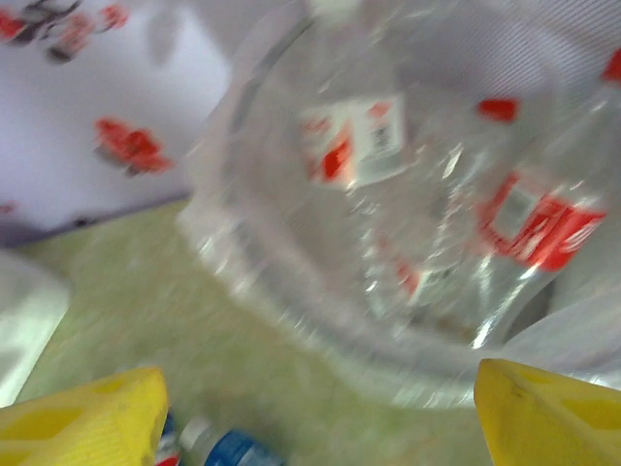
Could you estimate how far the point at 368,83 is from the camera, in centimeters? 24.1cm
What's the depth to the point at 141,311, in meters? 0.537m
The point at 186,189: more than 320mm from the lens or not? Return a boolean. true
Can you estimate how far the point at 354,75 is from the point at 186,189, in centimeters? 42.1cm
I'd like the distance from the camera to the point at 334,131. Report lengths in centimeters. 23.2cm
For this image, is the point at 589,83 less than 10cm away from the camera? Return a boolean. false
